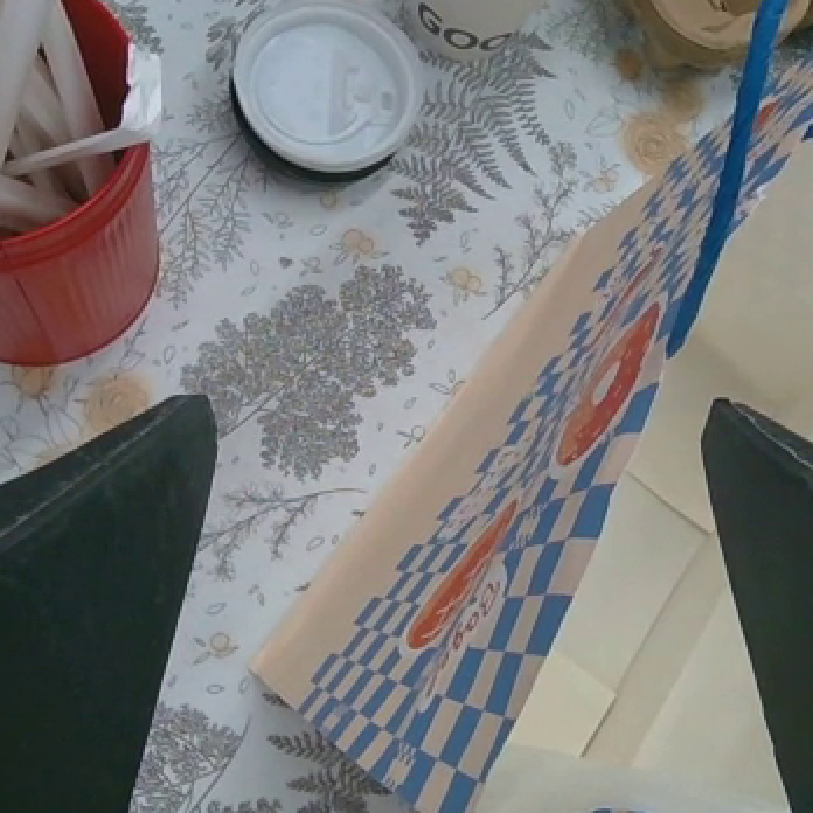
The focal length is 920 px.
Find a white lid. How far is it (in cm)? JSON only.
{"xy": [328, 68], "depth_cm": 46.4}
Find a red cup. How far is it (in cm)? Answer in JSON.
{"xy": [47, 295], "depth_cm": 32.9}
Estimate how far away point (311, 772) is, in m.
0.397
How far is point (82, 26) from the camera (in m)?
0.319
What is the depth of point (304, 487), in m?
0.432
